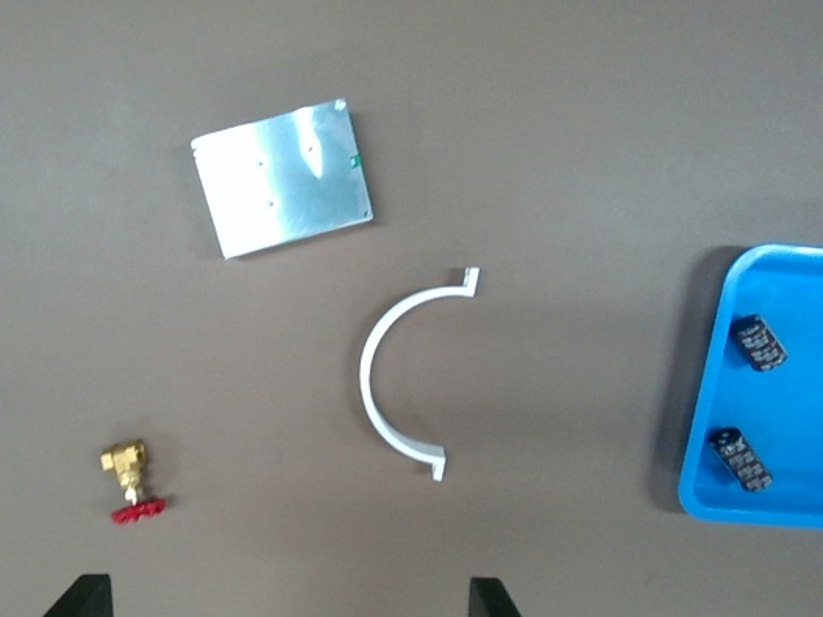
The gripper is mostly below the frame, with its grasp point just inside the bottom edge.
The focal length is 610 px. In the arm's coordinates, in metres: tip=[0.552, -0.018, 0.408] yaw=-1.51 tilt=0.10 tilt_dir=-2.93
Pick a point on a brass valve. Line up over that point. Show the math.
Brass valve: pixel (128, 477)
Where the gripper would land: (310, 367)
Gap right in the image ≈ -0.174 m
Gap up in the image ≈ -0.099 m
Image right, in the arm's axes = (cos(yaw), sin(yaw)) = (cos(-1.51), sin(-1.51)) = (0.061, -0.998)
Image up, in the arm's axes = (-sin(yaw), cos(yaw)) = (0.998, 0.061)
Move = gap right × image right + gap up × image up = -0.174 × (0.061, -0.998) + (-0.099) × (0.998, 0.061) = (-0.109, 0.168) m
Target = tip + move = (0.552, -0.018) + (-0.109, 0.168) = (0.443, 0.150) m
Distance to move = √((-0.109)² + 0.168²) = 0.200 m
Lined up already (within 0.02 m)? 0.200 ≥ 0.02, so no
